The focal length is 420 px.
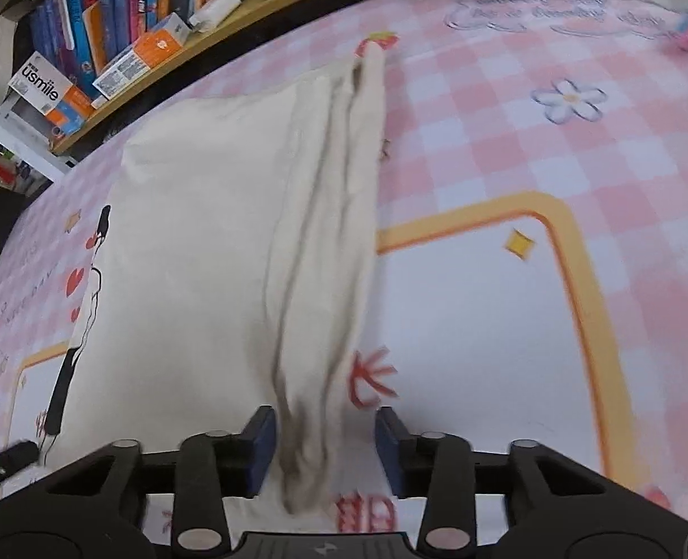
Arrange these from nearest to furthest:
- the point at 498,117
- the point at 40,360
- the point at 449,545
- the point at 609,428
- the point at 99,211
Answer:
the point at 449,545
the point at 609,428
the point at 498,117
the point at 40,360
the point at 99,211

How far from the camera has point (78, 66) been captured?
0.496m

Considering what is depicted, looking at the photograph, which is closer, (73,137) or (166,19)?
(166,19)

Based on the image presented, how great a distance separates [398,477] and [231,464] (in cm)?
3.9

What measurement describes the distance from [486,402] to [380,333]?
0.059m

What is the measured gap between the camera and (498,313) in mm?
171

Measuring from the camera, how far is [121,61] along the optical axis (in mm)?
456

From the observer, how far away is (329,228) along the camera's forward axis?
0.723ft

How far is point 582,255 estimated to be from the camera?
165 mm

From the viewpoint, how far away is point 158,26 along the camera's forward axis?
44.0 centimetres

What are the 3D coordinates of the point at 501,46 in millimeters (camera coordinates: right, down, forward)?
(113, -167, 252)

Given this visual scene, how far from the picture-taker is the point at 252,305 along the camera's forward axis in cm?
21.5

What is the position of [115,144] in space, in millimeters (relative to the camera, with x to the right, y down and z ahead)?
(-309, -192, 499)

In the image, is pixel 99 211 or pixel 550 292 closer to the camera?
pixel 550 292

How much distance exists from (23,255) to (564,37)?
28.36 inches

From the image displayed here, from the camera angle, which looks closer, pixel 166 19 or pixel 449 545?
pixel 449 545

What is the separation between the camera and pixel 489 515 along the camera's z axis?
11.8 cm

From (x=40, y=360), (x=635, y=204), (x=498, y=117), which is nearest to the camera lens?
(x=635, y=204)

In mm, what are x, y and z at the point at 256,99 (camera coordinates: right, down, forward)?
(-68, -146, 314)

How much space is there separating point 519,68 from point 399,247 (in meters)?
0.154

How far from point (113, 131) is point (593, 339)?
27.50 inches

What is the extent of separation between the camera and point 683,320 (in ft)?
0.428

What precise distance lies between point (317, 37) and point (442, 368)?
1.155ft
